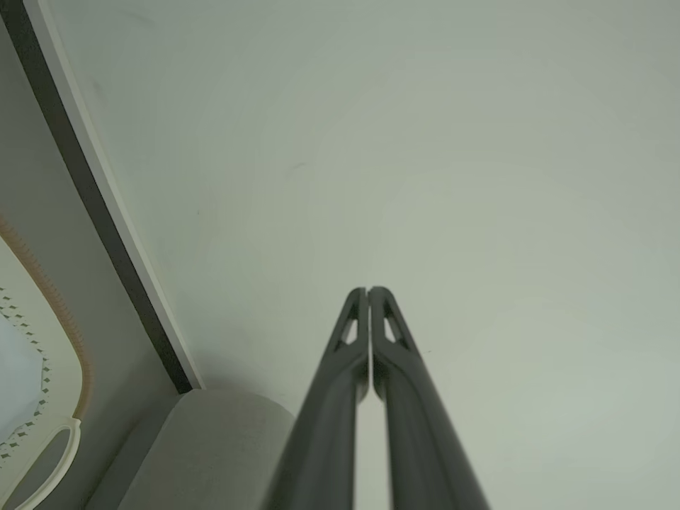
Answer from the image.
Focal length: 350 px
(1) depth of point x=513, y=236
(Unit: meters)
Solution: 0.569
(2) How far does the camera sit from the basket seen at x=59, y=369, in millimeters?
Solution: 420
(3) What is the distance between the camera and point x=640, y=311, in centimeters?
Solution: 60.6
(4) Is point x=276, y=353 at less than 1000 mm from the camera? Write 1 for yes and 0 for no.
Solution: 1
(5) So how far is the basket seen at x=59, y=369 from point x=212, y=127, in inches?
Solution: 14.8
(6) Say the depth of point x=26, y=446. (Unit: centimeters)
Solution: 38.1
